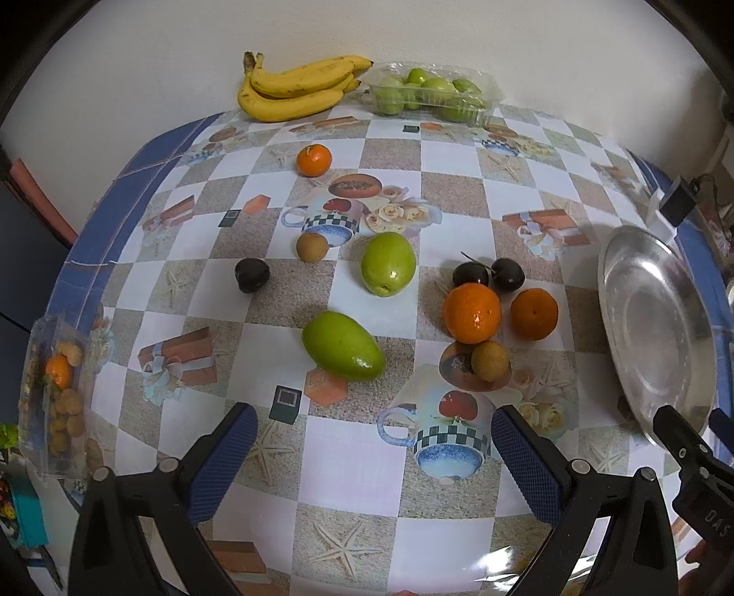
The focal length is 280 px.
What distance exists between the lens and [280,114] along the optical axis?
12.65 inches

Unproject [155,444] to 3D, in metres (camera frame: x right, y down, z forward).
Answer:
(-0.186, 0.105, 0.172)

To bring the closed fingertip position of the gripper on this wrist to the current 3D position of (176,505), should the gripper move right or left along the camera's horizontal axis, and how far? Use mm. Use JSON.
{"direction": "left", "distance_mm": 49}

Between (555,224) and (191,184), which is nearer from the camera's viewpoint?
(555,224)

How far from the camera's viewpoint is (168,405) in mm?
184

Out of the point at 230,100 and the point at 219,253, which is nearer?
the point at 219,253

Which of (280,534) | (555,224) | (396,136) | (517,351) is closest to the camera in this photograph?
(280,534)

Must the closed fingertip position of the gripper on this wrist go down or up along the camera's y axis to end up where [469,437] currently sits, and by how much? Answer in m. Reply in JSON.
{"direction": "down", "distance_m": 0.041}

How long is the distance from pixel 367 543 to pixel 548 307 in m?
0.201

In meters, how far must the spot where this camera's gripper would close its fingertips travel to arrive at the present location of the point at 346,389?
0.059

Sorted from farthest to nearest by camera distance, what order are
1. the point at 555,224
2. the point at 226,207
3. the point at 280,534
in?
the point at 226,207, the point at 555,224, the point at 280,534

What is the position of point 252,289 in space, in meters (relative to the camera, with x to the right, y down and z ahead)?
(-0.094, -0.026, 0.206)

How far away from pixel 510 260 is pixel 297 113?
0.365 m

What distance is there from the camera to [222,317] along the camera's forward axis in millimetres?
213

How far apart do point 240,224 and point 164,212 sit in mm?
152

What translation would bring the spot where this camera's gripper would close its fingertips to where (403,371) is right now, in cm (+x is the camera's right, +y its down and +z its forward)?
(2.1, -0.2, 5.8)

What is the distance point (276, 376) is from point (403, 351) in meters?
0.092

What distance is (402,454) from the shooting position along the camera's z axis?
0.546 feet

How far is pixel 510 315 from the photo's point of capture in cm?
19.9

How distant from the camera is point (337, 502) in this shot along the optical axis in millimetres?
156

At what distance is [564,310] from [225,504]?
310 mm

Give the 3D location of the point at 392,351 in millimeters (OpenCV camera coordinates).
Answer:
(15, 21, 195)

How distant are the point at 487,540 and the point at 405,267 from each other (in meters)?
0.201

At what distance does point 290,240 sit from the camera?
0.238 m

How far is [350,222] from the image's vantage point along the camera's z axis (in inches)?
9.45

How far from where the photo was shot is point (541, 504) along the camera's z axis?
6.1 cm
